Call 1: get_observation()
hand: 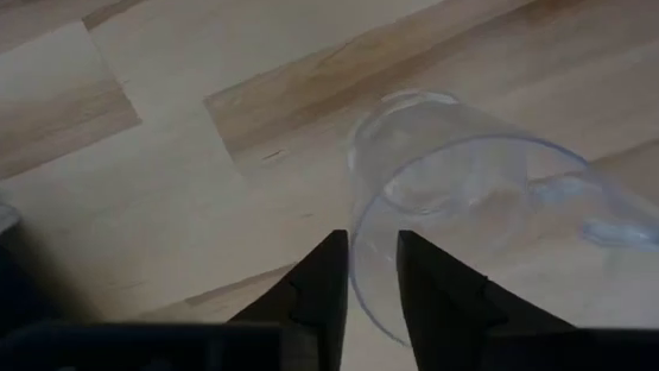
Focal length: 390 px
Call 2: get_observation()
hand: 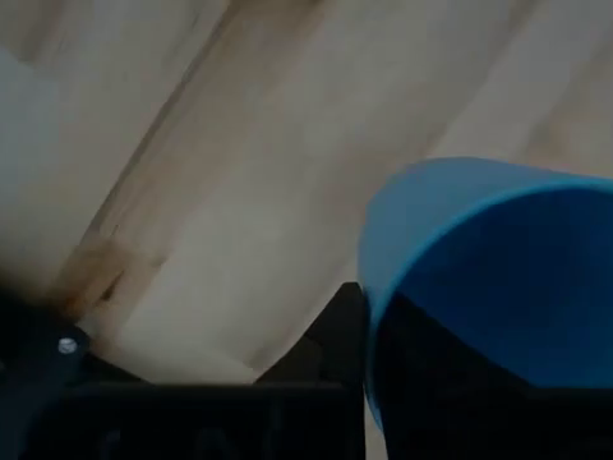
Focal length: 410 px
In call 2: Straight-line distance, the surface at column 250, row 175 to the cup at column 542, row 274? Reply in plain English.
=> Looks like 159 millimetres.
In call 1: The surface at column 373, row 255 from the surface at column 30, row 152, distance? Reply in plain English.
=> About 167 millimetres apart.
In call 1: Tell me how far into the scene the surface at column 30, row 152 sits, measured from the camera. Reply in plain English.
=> Roughly 177 millimetres from the viewpoint.
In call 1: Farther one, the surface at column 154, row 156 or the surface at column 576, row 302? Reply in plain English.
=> The surface at column 576, row 302 is farther.
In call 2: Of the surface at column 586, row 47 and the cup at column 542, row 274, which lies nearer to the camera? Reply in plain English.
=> The cup at column 542, row 274 is in front.
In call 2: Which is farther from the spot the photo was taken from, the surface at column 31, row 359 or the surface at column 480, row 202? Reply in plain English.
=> I think the surface at column 31, row 359.
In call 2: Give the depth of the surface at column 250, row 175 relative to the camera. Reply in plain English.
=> Roughly 240 millimetres.
